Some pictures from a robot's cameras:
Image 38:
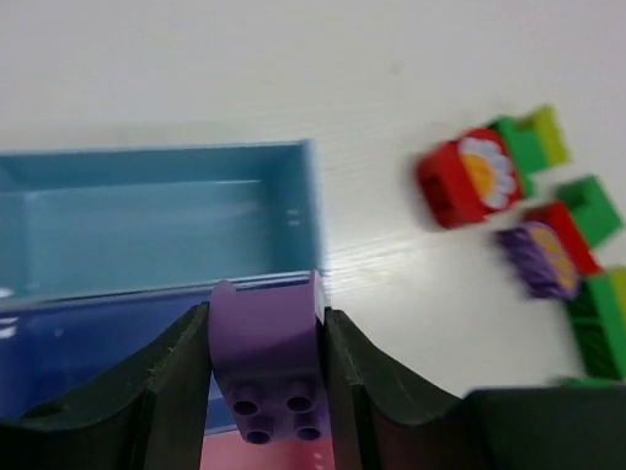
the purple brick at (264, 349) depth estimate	12.5 centimetres
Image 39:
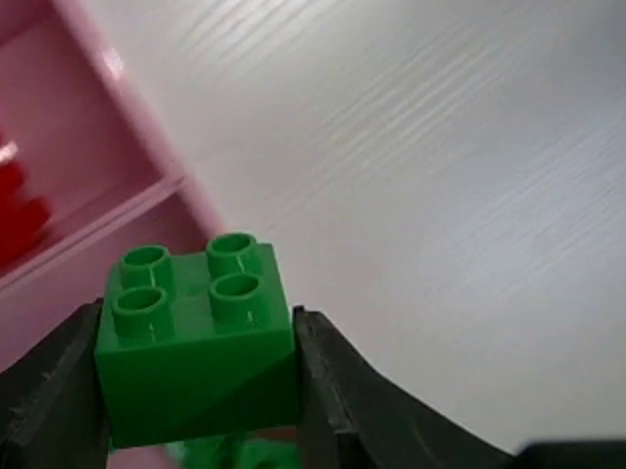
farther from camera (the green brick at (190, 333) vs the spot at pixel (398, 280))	the spot at pixel (398, 280)
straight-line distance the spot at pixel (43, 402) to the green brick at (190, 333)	3.4 centimetres
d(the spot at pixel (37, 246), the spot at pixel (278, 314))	16.3 centimetres
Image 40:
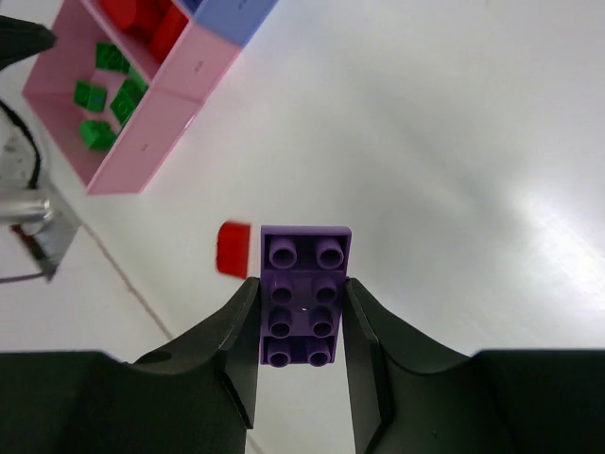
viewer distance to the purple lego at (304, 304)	13.8 centimetres
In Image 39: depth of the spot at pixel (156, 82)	29.1 centimetres
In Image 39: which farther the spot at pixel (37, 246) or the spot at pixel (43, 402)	the spot at pixel (37, 246)
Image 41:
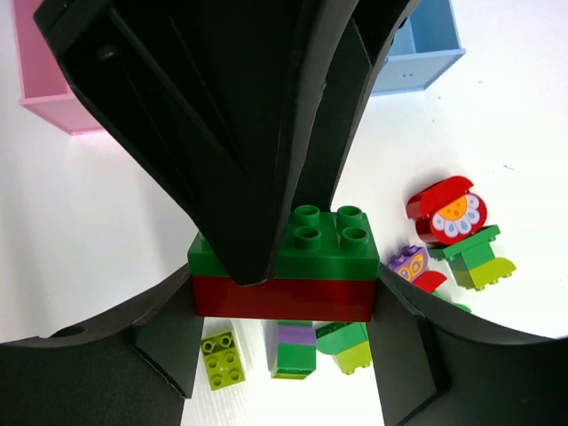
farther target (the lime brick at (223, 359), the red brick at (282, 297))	the lime brick
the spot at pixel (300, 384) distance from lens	33.4 centimetres
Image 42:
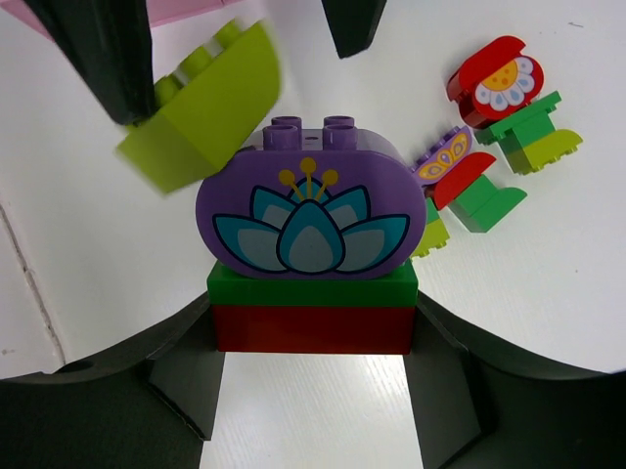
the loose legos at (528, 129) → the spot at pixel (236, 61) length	28.9 centimetres
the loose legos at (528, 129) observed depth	31.4 centimetres
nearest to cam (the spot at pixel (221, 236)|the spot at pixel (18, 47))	the spot at pixel (221, 236)
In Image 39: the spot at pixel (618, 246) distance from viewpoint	33.7 centimetres
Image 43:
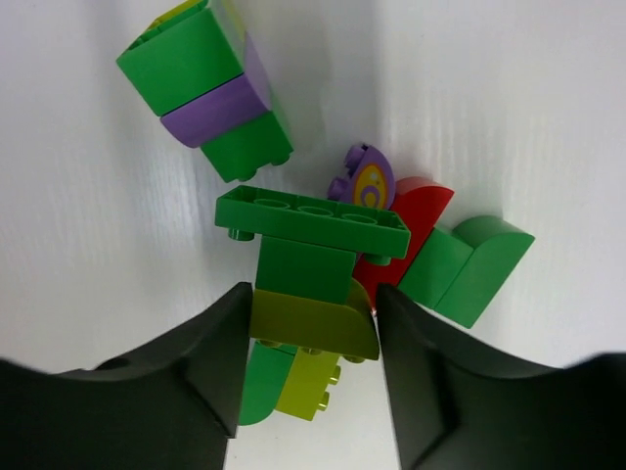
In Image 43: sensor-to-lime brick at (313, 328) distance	13.2 centimetres
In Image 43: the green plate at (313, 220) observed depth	12.3 centimetres
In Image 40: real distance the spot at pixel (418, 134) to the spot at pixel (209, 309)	30.5 centimetres
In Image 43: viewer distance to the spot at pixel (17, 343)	21.3 centimetres
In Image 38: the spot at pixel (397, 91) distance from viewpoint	37.3 centimetres
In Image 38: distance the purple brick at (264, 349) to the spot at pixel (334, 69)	28.2 centimetres
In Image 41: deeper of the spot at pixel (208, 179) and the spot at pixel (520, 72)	the spot at pixel (520, 72)
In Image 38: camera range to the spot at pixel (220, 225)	32.0 centimetres
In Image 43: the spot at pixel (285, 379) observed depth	17.6 centimetres
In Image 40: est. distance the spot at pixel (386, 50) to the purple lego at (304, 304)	27.7 centimetres
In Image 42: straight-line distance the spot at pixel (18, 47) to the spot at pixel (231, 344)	38.6 centimetres
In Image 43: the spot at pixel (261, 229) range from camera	12.5 centimetres
